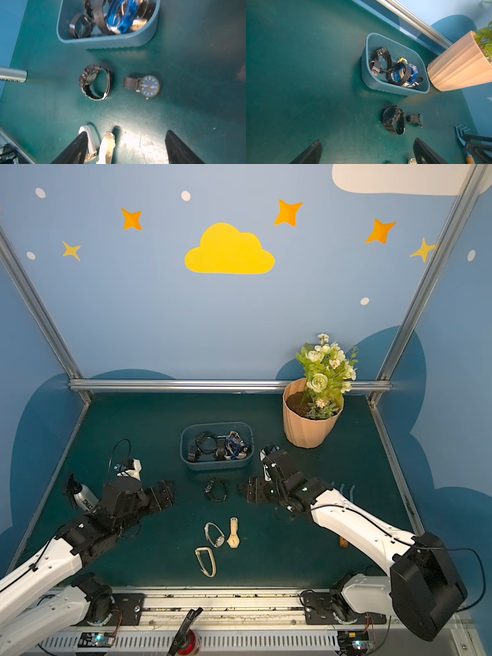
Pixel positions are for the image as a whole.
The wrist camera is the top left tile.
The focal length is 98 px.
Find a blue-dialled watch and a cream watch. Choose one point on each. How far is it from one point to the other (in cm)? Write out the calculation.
Blue-dialled watch: at (149, 86), depth ~ 18.9 cm
Cream watch: at (106, 149), depth ~ 18.6 cm
Gap in the image plane ~ 14.0 cm
Depth gap = 18.9 - 18.6 = 0.3 cm
Straight-line distance = sqrt(gap in the image plane**2 + depth gap**2) = sqrt(14.0**2 + 0.3**2) = 14.0 cm
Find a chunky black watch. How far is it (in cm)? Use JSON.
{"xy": [96, 82], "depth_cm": 25.6}
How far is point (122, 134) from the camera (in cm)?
21.1
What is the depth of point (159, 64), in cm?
20.2
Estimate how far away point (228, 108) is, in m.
0.154
